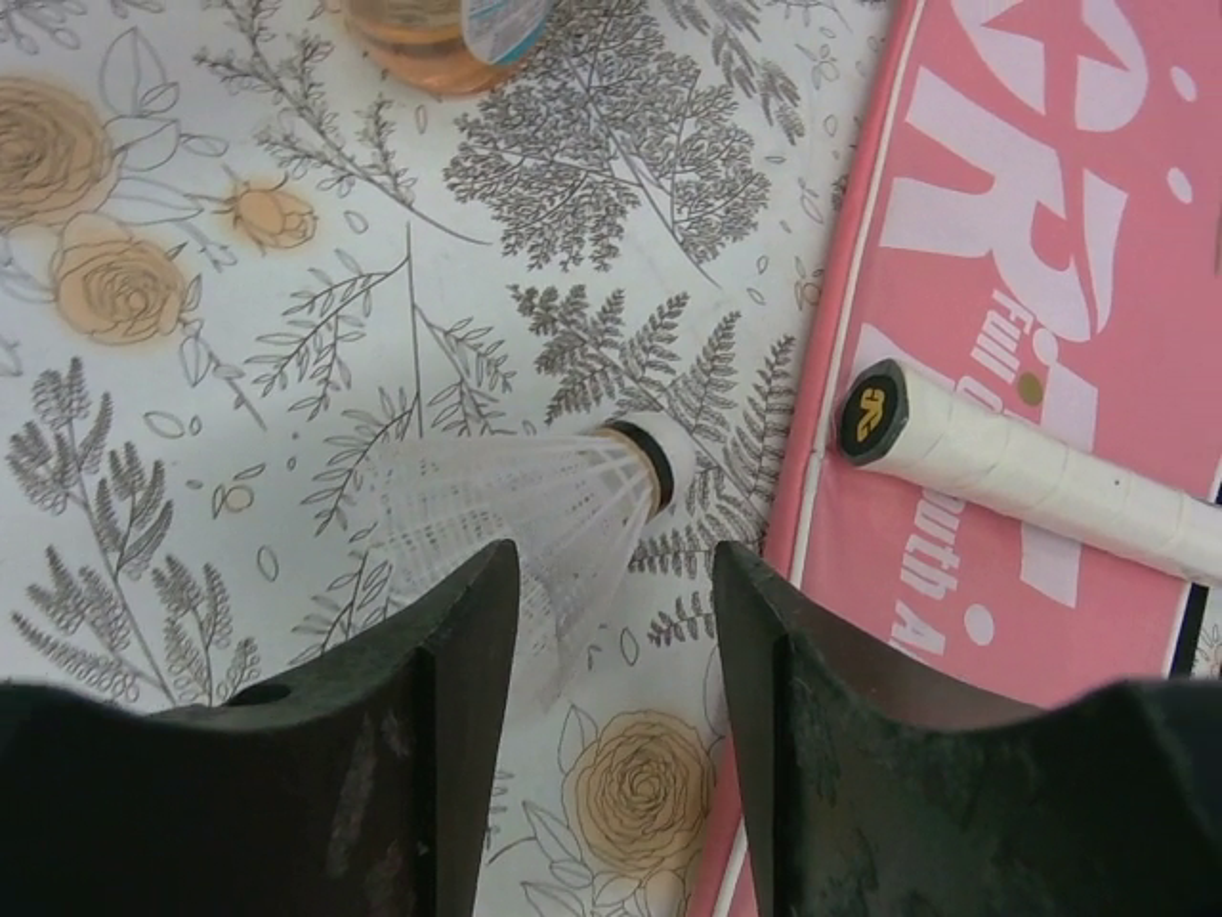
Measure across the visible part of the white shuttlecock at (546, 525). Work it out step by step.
Real size ~ 6.2 cm
Opposite edges: (419, 440), (622, 576)
Apparent size = sqrt((622 - 419)**2 + (576 - 440)**2) = 244 px
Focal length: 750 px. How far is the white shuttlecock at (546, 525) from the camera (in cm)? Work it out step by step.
Distance from the camera = focal length * real size / apparent size = 750 * 6.2 / 244 = 19.1 cm
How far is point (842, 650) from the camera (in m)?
0.089
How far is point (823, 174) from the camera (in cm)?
25.9
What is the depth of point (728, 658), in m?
0.133
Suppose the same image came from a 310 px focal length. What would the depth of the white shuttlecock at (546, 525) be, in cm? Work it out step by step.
Distance from the camera = focal length * real size / apparent size = 310 * 6.2 / 244 = 7.9 cm
